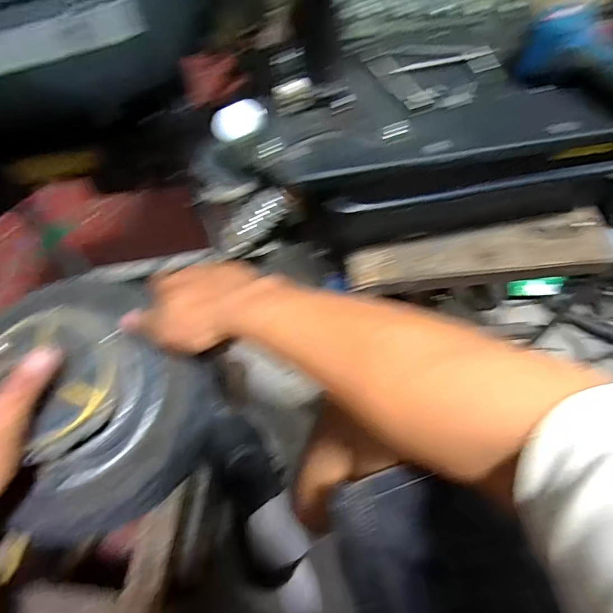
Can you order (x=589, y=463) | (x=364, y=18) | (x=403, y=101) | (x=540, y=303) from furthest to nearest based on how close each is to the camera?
(x=540, y=303) → (x=364, y=18) → (x=403, y=101) → (x=589, y=463)

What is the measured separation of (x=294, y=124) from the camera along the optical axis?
0.43 meters

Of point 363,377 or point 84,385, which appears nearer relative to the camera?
point 363,377

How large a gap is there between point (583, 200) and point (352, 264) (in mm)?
342

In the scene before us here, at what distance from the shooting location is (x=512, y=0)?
2.193 feet

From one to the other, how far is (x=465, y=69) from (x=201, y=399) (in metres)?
0.45

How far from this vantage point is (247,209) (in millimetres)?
462

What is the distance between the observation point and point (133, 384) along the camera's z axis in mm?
399

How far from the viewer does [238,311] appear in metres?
0.35

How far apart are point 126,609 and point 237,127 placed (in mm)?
457

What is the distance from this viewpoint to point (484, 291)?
0.95m

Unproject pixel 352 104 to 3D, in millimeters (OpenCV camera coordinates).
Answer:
(47, -206, 440)

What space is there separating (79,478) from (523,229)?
59.2cm

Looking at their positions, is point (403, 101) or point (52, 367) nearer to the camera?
point (52, 367)

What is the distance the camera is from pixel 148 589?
40.3 centimetres

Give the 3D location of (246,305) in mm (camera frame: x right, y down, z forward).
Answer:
(-49, -1, 352)

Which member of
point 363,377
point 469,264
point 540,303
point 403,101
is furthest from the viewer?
point 540,303

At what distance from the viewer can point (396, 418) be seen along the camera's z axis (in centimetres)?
25.6

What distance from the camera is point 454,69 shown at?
47.9 cm

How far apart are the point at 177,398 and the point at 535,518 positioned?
30.5cm

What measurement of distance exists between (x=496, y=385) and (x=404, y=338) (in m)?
0.06

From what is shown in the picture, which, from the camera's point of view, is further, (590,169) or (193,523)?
(193,523)

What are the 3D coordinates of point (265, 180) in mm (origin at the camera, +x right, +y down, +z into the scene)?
(-43, -132, 452)
